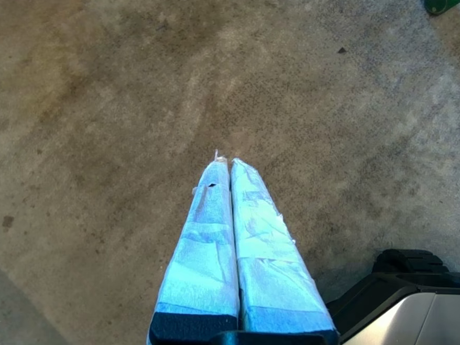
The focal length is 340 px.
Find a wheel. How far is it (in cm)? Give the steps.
Position in the image: (397, 260)
Opposite edges: (376, 261), (441, 261)
Size in the image = 441 - 376 = 65 px
Physical size ~ 9.8 cm
Distance = focal length * physical size / size in the image = 340 * 9.8 / 65 = 51.3 cm
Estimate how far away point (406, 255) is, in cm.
51.7
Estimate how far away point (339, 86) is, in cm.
59.1
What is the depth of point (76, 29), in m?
0.592
